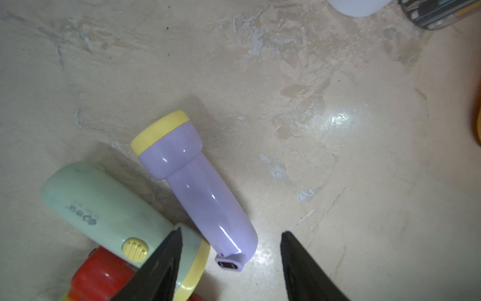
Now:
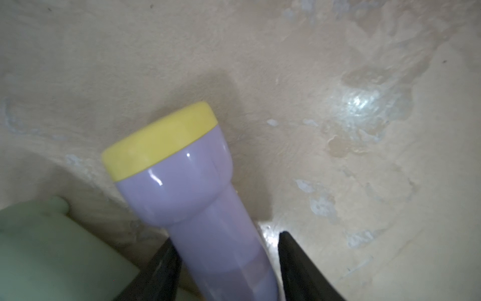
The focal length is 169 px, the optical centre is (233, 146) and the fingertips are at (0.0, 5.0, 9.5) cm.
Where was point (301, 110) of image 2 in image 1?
[258, 110]
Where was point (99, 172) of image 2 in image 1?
[132, 153]
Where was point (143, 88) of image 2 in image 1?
[162, 100]
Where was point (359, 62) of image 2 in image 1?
[290, 82]
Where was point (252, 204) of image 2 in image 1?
[232, 172]
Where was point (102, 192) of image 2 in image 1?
[134, 166]
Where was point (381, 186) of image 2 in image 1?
[314, 157]
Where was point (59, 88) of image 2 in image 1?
[111, 101]
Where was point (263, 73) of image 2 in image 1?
[234, 89]
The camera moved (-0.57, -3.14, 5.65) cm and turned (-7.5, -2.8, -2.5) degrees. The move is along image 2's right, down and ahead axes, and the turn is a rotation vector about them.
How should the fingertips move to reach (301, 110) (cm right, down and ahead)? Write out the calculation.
Same point in image 1: (258, 110)
Lens distortion: small
With the camera's turn undone = (258, 110) rotated by (7.5, 2.8, 2.5) degrees = (270, 87)
Disparity in x = 270 - 301 = -31 px
Pixels from centre = 270 - 233 = 37 px
Depth = (focal length * move right - pixels from centre * move ahead) / disparity = (169 * (-0.57) - 37 * 5.65) / (-31) = (-96.33 - 209.05) / (-31) = -305.38 / (-31) = 9.9 cm
Right of the camera ~ 4.0 cm
Down from the camera ~ -1.9 cm
Offset = (right, down, depth) - fingertips = (4.0, -1.9, 9.9) - (0.0, 5.0, 9.5) = (4.0, -6.9, 0.4) cm
Between the fingers? no
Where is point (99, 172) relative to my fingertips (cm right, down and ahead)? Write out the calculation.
Same point in image 1: (132, 153)
Lens distortion: small
With the camera's turn undone = (132, 153) rotated by (7.5, 2.8, 2.5) degrees = (143, 127)
Disparity in y = 127 - 172 = -45 px
Pixels from centre = 127 - 146 = -19 px
Depth = (focal length * move down - pixels from centre * move ahead) / disparity = (169 * (-3.14) - (-19) * 5.65) / (-45) = (-530.66 - (-107.35)) / (-45) = -423.31 / (-45) = 9.4 cm
Right of the camera = (x - centre x) * depth / focal length = (99 - 233) * 9.4 / 169 = -7.5 cm
Down from the camera = (y - centre y) * depth / focal length = (172 - 146) * 9.4 / 169 = 1.4 cm
Offset = (right, down, depth) - fingertips = (-7.5, 1.4, 9.4) - (0.0, 5.0, 9.5) = (-7.5, -3.6, -0.1) cm
Between the fingers? no
